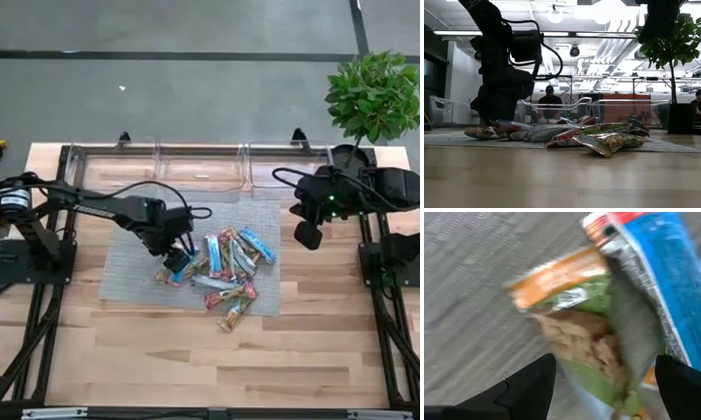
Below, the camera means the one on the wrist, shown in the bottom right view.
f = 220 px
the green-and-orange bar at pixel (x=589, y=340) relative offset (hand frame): 1.0cm to the left, 2.0cm up, 1.3cm back
